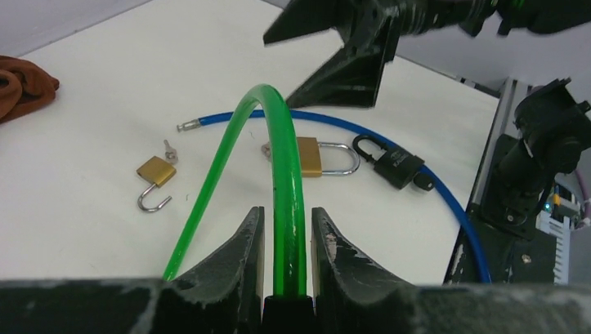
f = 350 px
What's the z-distance of the point at (448, 224) from the camera (metres)? -> 0.454
Can you tell how far the point at (351, 15) is from the camera (metres)? -> 0.330
What is the true 3D distance from the point at (448, 224) to the point at (217, 29) (metres)? -> 0.545
